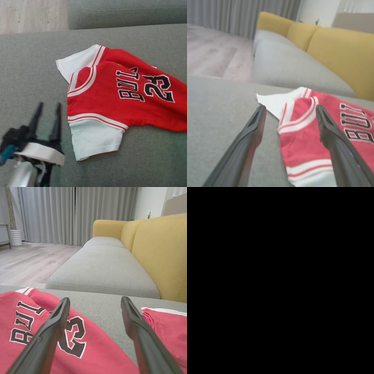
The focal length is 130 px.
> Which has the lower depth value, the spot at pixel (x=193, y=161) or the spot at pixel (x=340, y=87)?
The spot at pixel (x=193, y=161)
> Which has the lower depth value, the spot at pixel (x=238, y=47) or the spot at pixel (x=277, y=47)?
The spot at pixel (x=277, y=47)
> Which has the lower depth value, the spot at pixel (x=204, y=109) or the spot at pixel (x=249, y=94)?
The spot at pixel (x=204, y=109)
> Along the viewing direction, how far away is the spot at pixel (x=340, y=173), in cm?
Roughly 5.7cm
